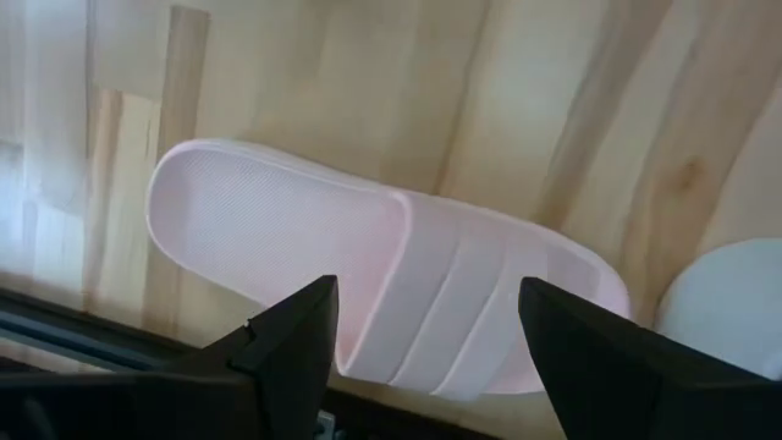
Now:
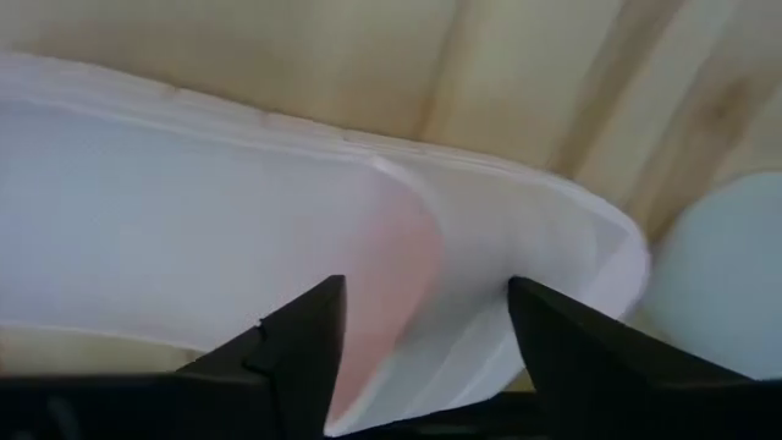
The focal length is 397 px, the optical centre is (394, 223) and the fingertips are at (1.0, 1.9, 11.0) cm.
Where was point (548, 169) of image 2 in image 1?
[532, 220]
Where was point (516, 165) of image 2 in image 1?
[500, 212]
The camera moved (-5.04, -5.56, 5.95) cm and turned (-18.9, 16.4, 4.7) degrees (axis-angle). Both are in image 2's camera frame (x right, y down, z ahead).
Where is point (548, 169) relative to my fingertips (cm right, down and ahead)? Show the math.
Match in image 1: (532, 220)
Lens distortion: small
Without the rotation = (532, 220) rotated by (18.9, -16.4, -4.7) degrees = (411, 80)
Disparity in x = 411 - 548 = -137 px
Pixels from centre = 411 - 394 = 17 px
Depth = (focal length * move right - pixels from centre * move ahead) / disparity = (397 * (-5.04) - 17 * 5.95) / (-137) = (-2000.88 - 101.15) / (-137) = -2102.03 / (-137) = 15.3 cm
Right of the camera = (x - centre x) * depth / focal length = (548 - 394) * 15.3 / 397 = 5.9 cm
Down from the camera = (y - centre y) * depth / focal length = (169 - 223) * 15.3 / 397 = -2.1 cm
Offset = (right, down, depth) - fingertips = (5.9, -2.1, 15.3) - (1.0, 1.9, 11.0) = (4.9, -4.0, 4.3) cm
If I closed now, would that point be between the fingertips? no
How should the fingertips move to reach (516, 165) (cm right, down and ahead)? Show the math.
Match in image 1: (500, 212)
Lens distortion: small
Without the rotation = (500, 212) rotated by (18.9, -16.4, -4.7) degrees = (379, 72)
Disparity in x = 379 - 516 = -137 px
Pixels from centre = 379 - 394 = -15 px
Depth = (focal length * move right - pixels from centre * move ahead) / disparity = (397 * (-5.04) - (-15) * 5.95) / (-137) = (-2000.88 - (-89.25)) / (-137) = -1911.63 / (-137) = 14.0 cm
Right of the camera = (x - centre x) * depth / focal length = (516 - 394) * 14.0 / 397 = 4.3 cm
Down from the camera = (y - centre y) * depth / focal length = (165 - 223) * 14.0 / 397 = -2.0 cm
Offset = (right, down, depth) - fingertips = (4.3, -2.0, 14.0) - (1.0, 1.9, 11.0) = (3.3, -3.9, 3.0) cm
If I closed now, would that point be between the fingertips? no
